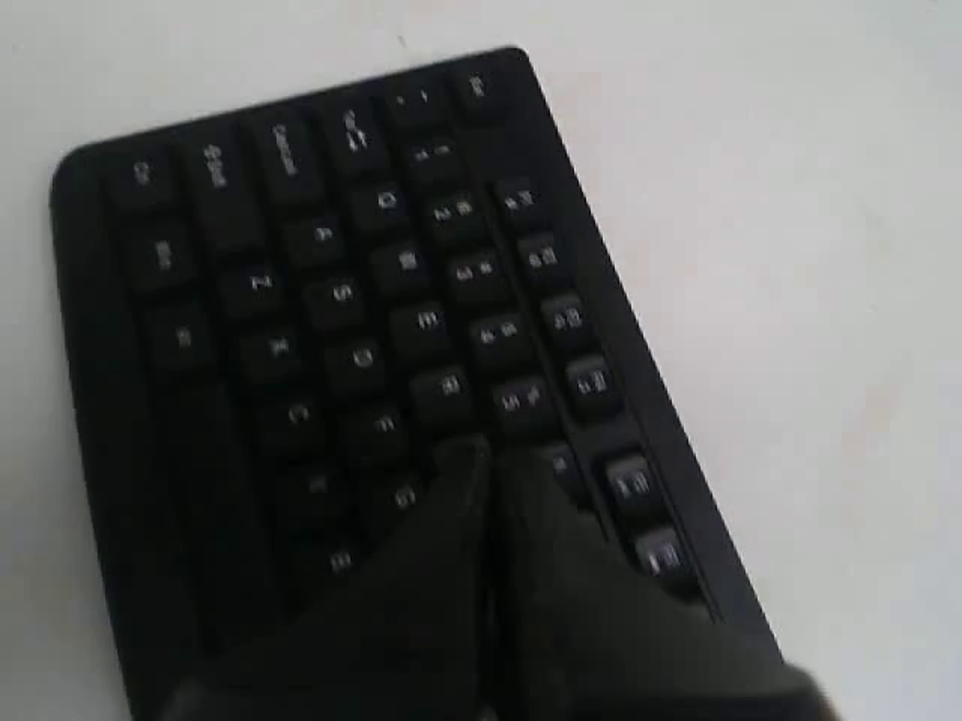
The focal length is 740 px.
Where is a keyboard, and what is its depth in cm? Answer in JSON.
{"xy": [325, 284], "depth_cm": 19.4}
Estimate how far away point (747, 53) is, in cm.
25.9
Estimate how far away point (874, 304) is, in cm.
23.7
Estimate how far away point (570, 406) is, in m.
0.192
